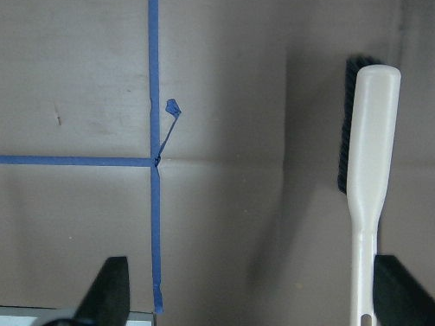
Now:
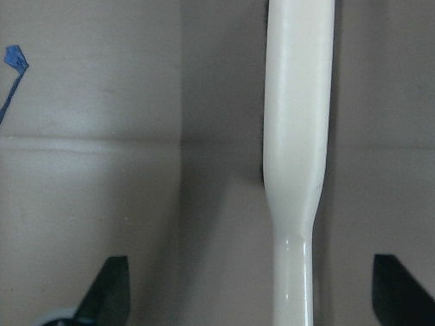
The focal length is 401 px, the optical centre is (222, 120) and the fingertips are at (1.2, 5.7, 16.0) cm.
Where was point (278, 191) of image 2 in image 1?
[357, 203]
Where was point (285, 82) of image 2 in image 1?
[365, 137]
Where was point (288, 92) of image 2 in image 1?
[366, 143]
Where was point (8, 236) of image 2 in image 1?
[167, 221]
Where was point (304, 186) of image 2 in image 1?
[374, 199]
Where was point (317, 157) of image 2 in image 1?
[383, 182]
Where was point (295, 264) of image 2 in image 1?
[366, 249]
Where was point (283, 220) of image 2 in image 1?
[359, 221]
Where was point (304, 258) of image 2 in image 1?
[372, 245]
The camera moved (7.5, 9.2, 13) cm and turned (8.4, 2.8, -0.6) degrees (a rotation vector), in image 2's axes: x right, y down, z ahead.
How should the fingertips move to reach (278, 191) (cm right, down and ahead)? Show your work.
In image 1: (357, 203)
Lens distortion: small
Without the rotation = (357, 203) rotated by (-8.4, -2.8, 0.6) degrees = (339, 266)
Shift in y = 266 - 191 = 75 px
Pixels from centre = 266 - 120 = 146 px
Depth = (focal length * move down - pixels from centre * move ahead) / shift = (401 * 9.2 - 146 * 13) / 75 = (3689.2 - 1898) / 75 = 1791.2 / 75 = 23.9 cm
Right of the camera = (x - centre x) * depth / focal length = (278 - 222) * 23.9 / 401 = 3.3 cm
Down from the camera = (y - centre y) * depth / focal length = (191 - 120) * 23.9 / 401 = 4.2 cm
Offset = (right, down, depth) - fingertips = (3.3, 4.2, 23.9) - (1.2, 5.7, 16.0) = (2.1, -1.5, 7.9) cm
Would the fingertips close on that exact spot? no
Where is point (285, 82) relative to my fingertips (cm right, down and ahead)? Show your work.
In image 1: (365, 137)
Lens distortion: small
Without the rotation = (365, 137) rotated by (-8.4, -2.8, 0.6) degrees = (345, 197)
Shift in y = 197 - 82 = 115 px
Pixels from centre = 197 - 120 = 77 px
Depth = (focal length * move down - pixels from centre * move ahead) / shift = (401 * 9.2 - 77 * 13) / 115 = (3689.2 - 1001) / 115 = 2688.2 / 115 = 23.4 cm
Right of the camera = (x - centre x) * depth / focal length = (285 - 222) * 23.4 / 401 = 3.7 cm
Down from the camera = (y - centre y) * depth / focal length = (82 - 120) * 23.4 / 401 = -2.2 cm
Offset = (right, down, depth) - fingertips = (3.7, -2.2, 23.4) - (1.2, 5.7, 16.0) = (2.5, -7.9, 7.4) cm
Would the fingertips close on that exact spot? no
